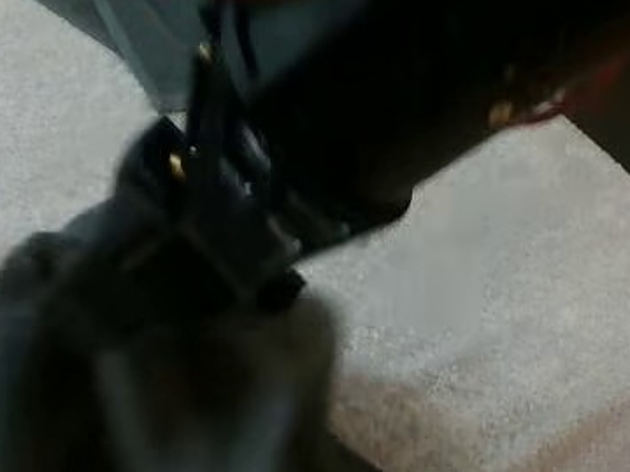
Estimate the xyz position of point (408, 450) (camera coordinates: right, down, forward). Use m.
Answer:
(0.044, 0.102, 0.501)

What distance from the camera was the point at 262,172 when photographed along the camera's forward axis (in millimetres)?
257

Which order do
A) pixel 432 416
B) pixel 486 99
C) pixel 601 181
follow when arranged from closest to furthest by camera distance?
pixel 486 99
pixel 432 416
pixel 601 181

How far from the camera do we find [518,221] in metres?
0.651

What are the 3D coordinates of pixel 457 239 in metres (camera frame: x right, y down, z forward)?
(0.083, 0.002, 0.622)

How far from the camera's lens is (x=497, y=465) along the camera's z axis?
0.510m

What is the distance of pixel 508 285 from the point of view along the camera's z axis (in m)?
0.607

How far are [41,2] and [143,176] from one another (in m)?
0.420

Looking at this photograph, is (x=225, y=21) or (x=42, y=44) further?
(x=42, y=44)

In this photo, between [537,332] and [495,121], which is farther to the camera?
[537,332]

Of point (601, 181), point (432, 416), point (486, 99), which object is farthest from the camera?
point (601, 181)

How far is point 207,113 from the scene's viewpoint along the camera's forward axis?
26.2cm

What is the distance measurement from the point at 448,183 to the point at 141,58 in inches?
7.66

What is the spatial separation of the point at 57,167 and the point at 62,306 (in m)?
0.308

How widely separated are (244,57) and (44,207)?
0.314 meters

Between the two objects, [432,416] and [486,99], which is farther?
[432,416]

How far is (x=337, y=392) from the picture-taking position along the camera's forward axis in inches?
20.24

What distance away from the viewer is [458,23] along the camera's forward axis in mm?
225

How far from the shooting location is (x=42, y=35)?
0.632m

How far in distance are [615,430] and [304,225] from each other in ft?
1.142

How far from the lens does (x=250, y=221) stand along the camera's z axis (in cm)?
26.3

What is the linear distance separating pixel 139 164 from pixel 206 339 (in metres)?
0.049

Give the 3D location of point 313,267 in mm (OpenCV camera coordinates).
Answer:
(-1, 17, 571)
